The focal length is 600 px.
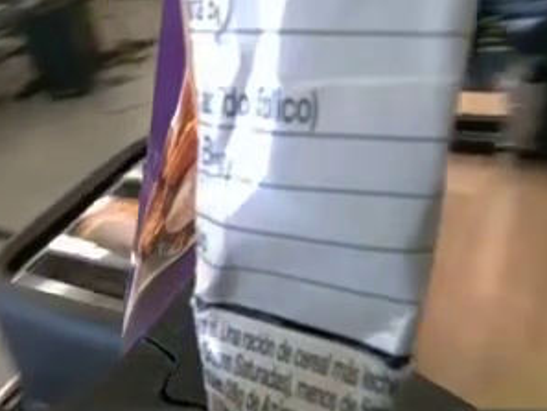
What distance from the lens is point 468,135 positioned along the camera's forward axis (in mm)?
805

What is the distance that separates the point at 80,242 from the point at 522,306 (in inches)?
15.02

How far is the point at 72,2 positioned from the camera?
3.721 m

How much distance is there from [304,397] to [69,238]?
0.398 metres

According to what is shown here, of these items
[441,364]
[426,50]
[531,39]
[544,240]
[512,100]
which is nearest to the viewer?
[426,50]

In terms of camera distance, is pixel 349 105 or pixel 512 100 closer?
pixel 349 105

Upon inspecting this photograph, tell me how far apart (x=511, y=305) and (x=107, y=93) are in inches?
150.60

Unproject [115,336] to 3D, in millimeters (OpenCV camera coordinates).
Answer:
(-90, 73, 329)

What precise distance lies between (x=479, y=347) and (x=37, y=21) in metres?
3.798

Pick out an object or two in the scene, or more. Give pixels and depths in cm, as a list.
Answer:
- narrow printed side panel [301,386]: 6.4 cm

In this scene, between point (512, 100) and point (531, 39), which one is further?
point (512, 100)

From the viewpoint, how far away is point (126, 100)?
3.819 m

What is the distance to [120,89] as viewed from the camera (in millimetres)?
4017

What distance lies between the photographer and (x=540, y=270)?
59.2 centimetres

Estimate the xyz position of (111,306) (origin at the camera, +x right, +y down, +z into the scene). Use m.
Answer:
(-0.096, 0.060, 0.345)

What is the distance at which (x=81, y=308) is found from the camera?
1.128 ft

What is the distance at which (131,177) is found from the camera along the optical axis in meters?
0.500

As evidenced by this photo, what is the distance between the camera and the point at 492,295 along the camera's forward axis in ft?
1.865
